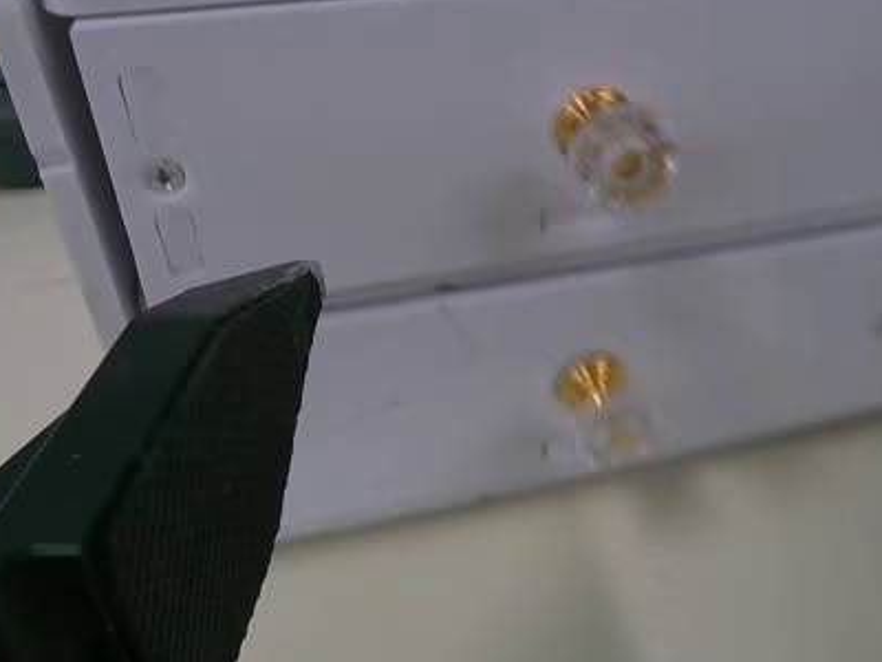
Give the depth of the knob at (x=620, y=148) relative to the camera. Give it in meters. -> 0.148 meters
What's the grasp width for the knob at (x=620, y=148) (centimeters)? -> 1.7 centimeters
